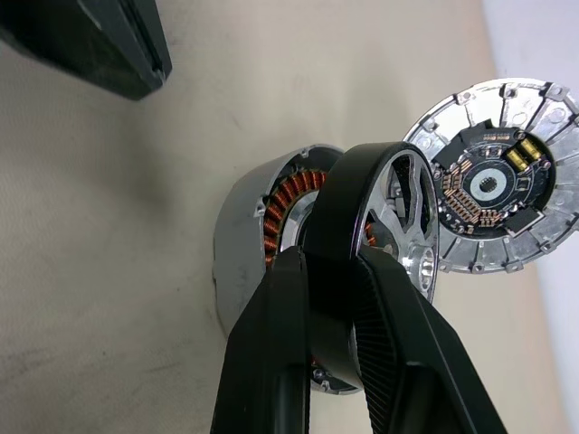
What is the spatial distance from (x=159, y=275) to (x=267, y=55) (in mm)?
114

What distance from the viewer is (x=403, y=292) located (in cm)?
7.1

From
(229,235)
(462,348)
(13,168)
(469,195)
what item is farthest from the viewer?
(469,195)

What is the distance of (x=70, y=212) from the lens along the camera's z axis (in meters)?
0.096

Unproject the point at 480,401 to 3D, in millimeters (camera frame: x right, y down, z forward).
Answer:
(31, 30, 57)

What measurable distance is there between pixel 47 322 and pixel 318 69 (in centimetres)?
17.3

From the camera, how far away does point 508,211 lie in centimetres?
16.9

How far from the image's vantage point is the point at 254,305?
0.069 m

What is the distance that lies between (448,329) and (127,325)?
0.084 meters

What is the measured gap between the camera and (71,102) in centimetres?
10.0

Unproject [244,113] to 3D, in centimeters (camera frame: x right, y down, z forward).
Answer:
(-1.7, -4.4, 15.1)

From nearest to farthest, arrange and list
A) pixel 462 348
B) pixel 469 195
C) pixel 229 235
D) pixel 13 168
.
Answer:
1. pixel 462 348
2. pixel 13 168
3. pixel 229 235
4. pixel 469 195

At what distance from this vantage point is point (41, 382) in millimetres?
85

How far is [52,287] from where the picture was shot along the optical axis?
0.295 feet

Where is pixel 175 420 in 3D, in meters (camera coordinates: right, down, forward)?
(-0.033, 0.061, 0.107)

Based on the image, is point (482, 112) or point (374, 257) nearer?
point (374, 257)

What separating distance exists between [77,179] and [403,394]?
9.5 centimetres

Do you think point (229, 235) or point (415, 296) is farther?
point (229, 235)

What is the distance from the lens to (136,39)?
0.066 m

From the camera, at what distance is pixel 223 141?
14.0cm

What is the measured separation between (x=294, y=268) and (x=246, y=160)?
0.267 ft

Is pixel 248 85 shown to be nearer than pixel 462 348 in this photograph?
No
